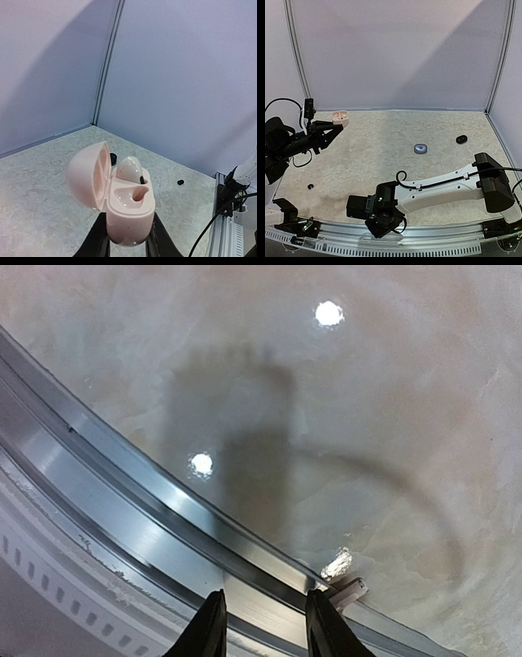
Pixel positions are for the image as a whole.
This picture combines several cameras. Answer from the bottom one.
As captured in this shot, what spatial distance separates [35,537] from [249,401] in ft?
0.40

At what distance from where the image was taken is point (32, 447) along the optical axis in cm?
8.7

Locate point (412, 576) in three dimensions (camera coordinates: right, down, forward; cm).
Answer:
(6.1, 4.7, 9.5)

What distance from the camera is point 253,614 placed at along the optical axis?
10.4 cm

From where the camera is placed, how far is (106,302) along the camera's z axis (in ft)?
0.23

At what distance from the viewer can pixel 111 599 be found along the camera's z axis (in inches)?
4.27

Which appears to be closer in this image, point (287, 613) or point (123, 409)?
point (123, 409)

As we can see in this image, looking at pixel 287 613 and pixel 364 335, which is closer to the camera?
pixel 364 335

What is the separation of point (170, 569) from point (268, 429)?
0.07 metres

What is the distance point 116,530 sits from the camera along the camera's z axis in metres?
0.10

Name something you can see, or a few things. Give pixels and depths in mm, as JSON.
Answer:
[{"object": "metal rail", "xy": [123, 510], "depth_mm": 92}]

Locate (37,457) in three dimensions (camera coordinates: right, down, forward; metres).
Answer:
(-0.092, -0.001, 0.088)

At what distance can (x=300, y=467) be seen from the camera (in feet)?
0.27

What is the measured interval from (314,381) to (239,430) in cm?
2.6

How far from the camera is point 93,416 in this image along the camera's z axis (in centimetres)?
8.1

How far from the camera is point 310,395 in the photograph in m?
0.08

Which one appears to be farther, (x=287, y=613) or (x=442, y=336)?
(x=287, y=613)

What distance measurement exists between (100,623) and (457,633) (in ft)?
0.66
